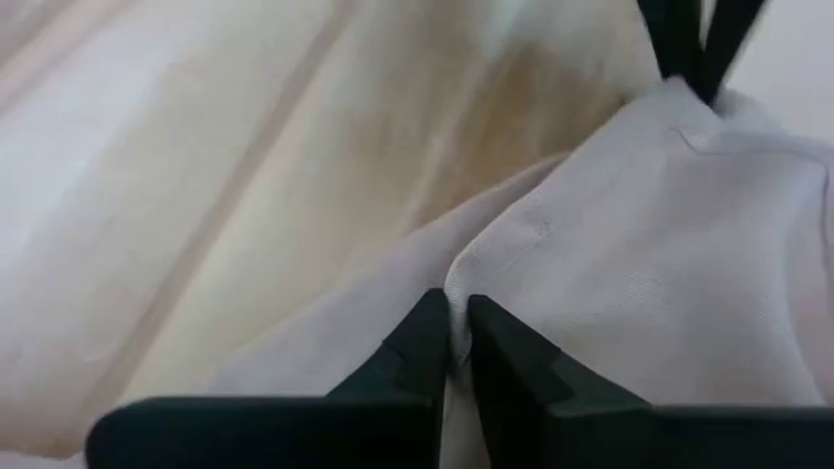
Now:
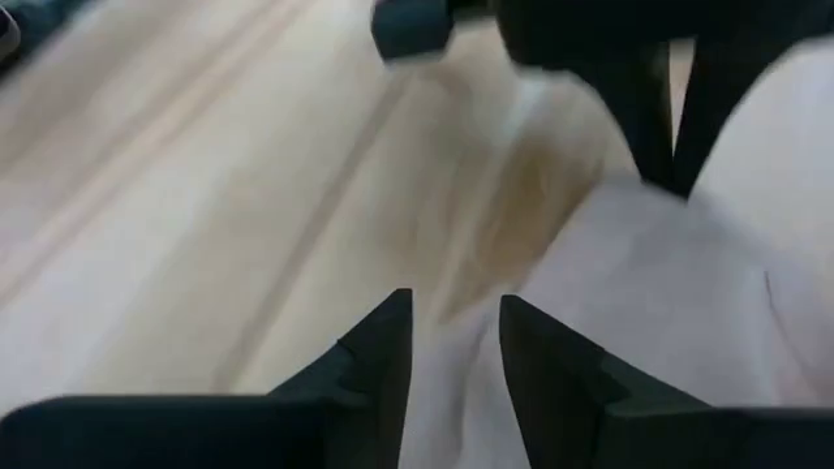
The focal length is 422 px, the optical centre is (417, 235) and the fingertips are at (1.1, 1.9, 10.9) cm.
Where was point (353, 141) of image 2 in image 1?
[319, 32]
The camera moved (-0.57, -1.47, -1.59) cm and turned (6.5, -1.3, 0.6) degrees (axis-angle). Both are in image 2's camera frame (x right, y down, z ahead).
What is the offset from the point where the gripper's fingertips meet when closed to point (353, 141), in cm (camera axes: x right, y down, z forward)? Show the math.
Match in image 1: (319, 32)
Lens distortion: small
With the camera's turn undone = (319, 32) rotated by (-6.5, 1.3, -0.6) degrees = (332, 90)
Shift in y = 90 - 141 = -51 px
Pixels from centre = 90 - 235 = -145 px
Depth = (focal length * move down - pixels from centre * move ahead) / shift = (422 * (-1.47) - (-145) * (-1.59)) / (-51) = (-620.34 - 230.55) / (-51) = -850.89 / (-51) = 16.7 cm
Right of the camera = (x - centre x) * depth / focal length = (353 - 417) * 16.7 / 422 = -2.5 cm
Down from the camera = (y - centre y) * depth / focal length = (141 - 235) * 16.7 / 422 = -3.7 cm
From the fingertips = (right, down, depth) - fingertips = (-2.5, -3.7, 16.7) - (1.1, 1.9, 10.9) = (-3.6, -5.6, 5.8) cm
If I closed now, would that point be between the fingertips? no
